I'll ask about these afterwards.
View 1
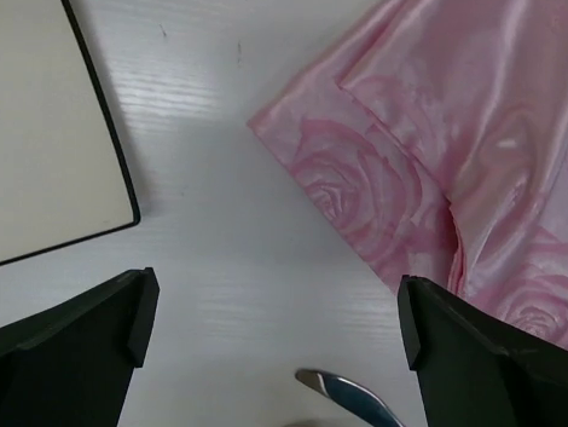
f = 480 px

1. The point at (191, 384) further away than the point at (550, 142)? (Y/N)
Y
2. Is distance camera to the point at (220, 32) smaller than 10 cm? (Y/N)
N
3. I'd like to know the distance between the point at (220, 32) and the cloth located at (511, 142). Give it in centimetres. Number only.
19.4
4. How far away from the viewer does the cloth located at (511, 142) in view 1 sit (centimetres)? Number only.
30.0
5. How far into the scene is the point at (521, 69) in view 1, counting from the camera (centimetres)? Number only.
30.3
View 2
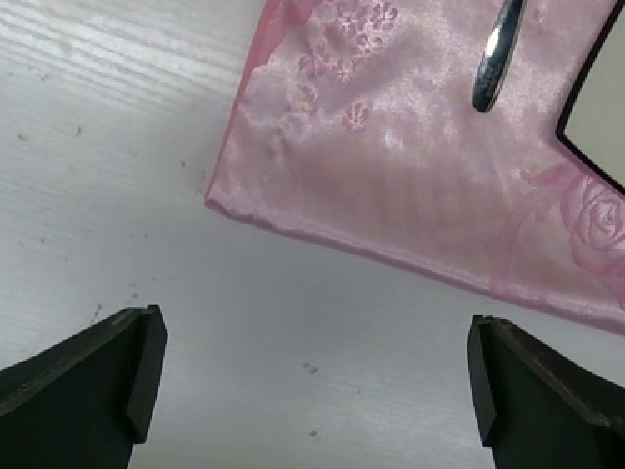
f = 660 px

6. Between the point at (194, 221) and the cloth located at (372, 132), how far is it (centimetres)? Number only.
10.3
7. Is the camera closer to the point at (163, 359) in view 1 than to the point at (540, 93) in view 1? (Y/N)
N
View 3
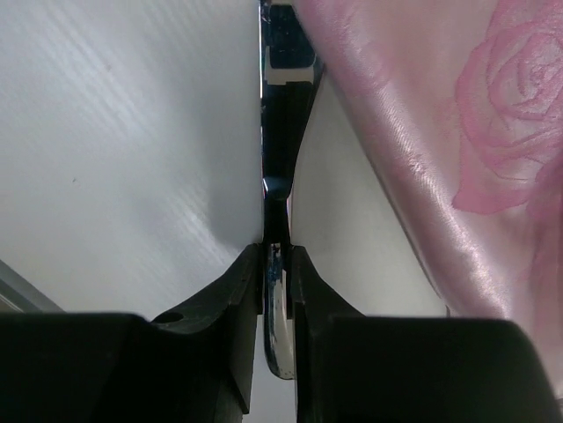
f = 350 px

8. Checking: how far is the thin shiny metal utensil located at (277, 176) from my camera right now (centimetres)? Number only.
13.1
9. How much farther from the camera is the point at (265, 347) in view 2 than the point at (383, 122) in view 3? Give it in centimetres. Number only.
24.6
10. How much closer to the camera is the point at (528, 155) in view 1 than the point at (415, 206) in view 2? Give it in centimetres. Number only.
6.6
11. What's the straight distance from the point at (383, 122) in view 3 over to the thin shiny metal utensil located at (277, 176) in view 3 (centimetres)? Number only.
4.3
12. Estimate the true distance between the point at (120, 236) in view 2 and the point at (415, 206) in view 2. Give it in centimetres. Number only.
15.5
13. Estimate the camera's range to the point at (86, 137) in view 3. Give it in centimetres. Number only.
12.1
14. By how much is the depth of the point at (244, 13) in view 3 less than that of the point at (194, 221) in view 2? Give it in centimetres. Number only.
23.4
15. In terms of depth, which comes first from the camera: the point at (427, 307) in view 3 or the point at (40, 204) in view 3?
point at (40, 204) in view 3
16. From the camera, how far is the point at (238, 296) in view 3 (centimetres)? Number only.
9.0
